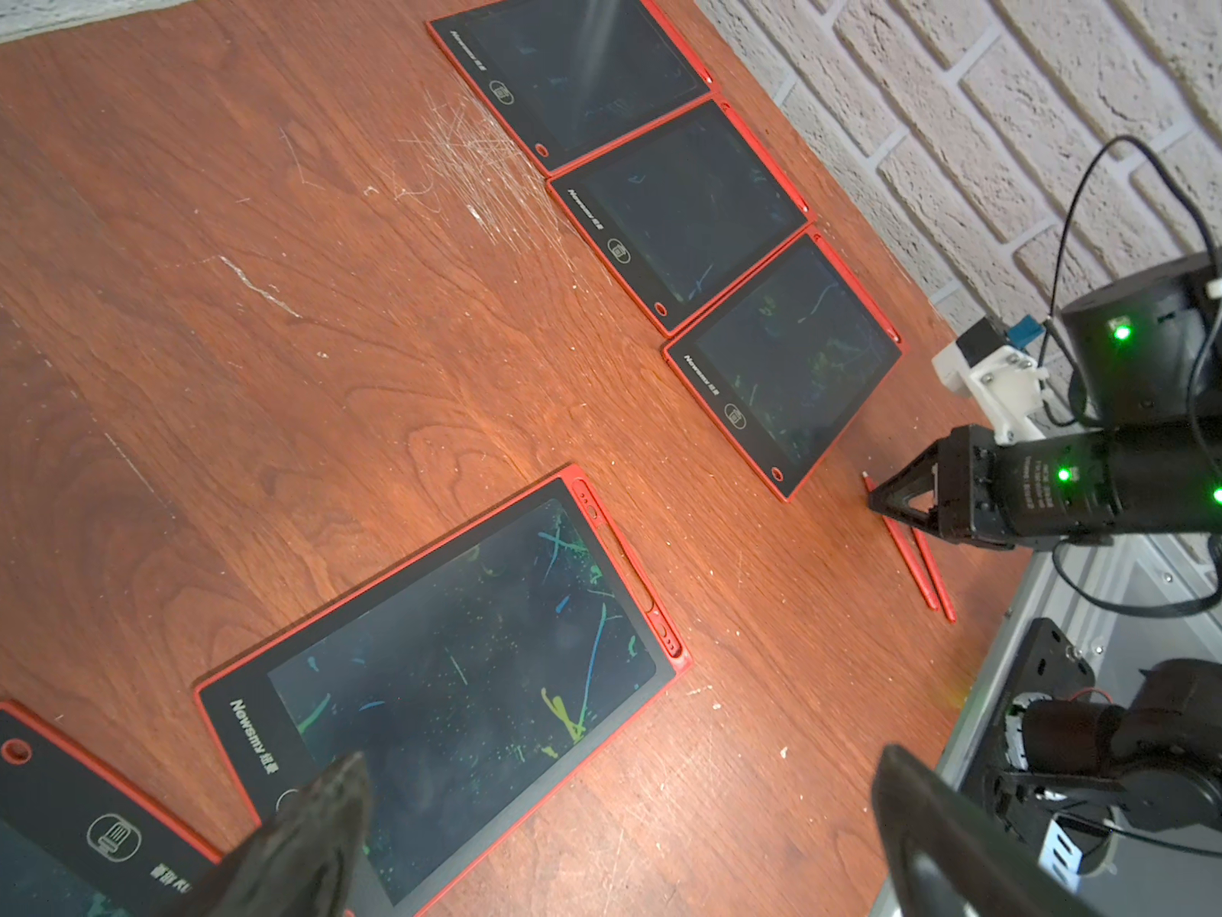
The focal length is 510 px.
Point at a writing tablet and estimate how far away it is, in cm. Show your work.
Position in the image: (680, 205)
Endpoints: (633, 139), (740, 278)
Span in the image = sqrt((740 - 633)**2 + (278 - 139)**2) = 175 px
Actual span ~ 13.9 cm
Depth = focal length * actual span / span in the image = 510 * 13.9 / 175 = 40.5 cm
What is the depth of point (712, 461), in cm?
37.1
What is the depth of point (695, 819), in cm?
30.3
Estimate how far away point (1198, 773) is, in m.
0.286
